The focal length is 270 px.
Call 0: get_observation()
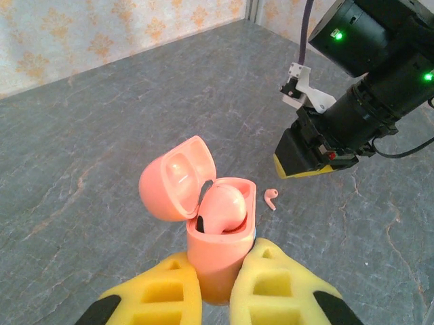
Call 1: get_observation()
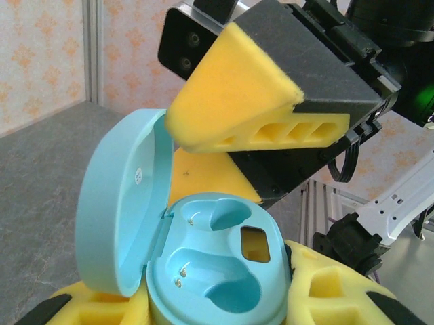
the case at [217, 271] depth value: 74 mm
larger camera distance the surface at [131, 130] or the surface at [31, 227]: The surface at [31, 227]
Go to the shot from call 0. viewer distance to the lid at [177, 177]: 90 mm
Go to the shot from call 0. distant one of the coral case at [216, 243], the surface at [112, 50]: The surface at [112, 50]
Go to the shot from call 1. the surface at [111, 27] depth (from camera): 733 mm
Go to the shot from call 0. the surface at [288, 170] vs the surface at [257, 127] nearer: The surface at [288, 170]
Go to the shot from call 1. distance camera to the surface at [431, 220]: 737 mm
